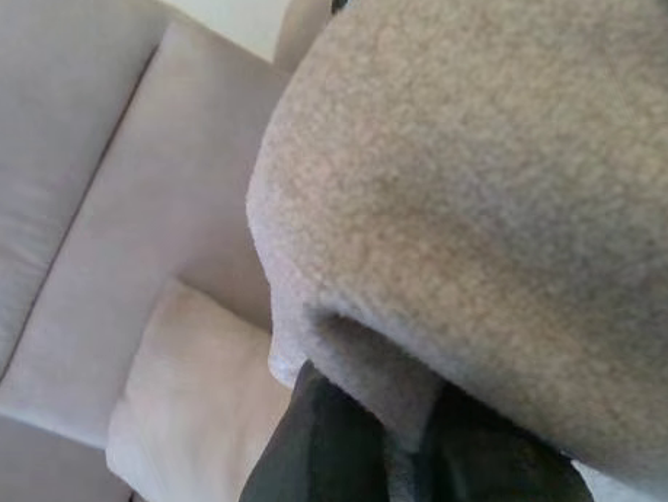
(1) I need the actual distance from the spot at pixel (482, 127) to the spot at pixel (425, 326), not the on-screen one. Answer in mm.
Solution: around 20 millimeters
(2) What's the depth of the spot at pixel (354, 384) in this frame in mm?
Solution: around 63 millimeters
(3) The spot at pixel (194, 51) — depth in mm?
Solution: around 803 millimeters
